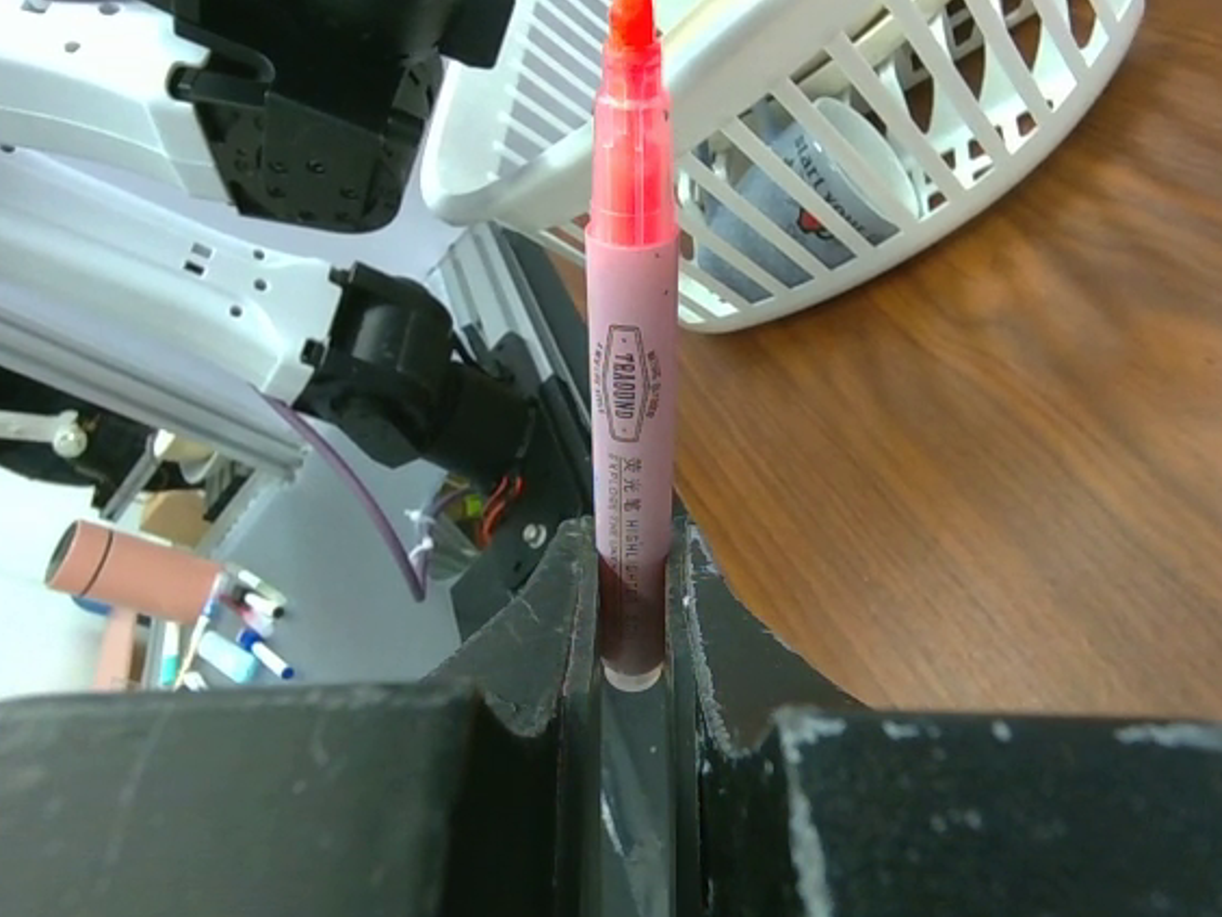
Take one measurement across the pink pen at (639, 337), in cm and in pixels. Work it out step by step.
Physical size ≈ 1.0 cm
Endpoints: (590, 337), (674, 337)
Apparent size = 674 − 590 = 84 px
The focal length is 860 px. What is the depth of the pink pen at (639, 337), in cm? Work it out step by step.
Distance from the camera = focal length × physical size / apparent size = 860 × 1.0 / 84 = 10.2 cm
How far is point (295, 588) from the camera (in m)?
0.696
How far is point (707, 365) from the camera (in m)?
0.458
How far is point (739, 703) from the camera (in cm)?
7.3
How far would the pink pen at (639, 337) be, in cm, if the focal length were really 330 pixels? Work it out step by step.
Distance from the camera = focal length × physical size / apparent size = 330 × 1.0 / 84 = 3.9 cm
